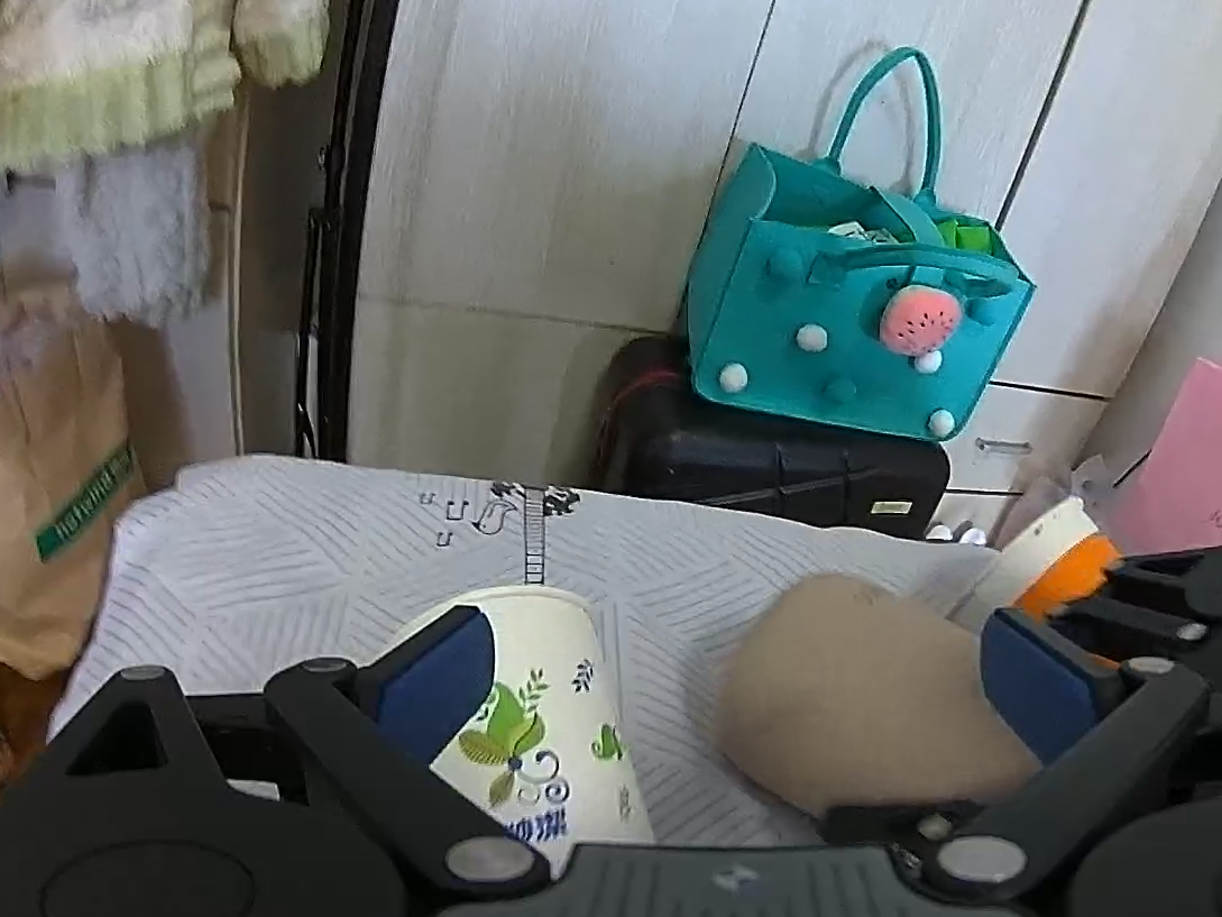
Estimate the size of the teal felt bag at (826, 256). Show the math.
True span ≈ 30.0 cm
Edges: (779, 154), (911, 436)
Span in the image = √((911 - 779)² + (436 - 154)²) = 311 px
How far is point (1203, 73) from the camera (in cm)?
86.7
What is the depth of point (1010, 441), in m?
1.15
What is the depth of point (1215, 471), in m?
0.88
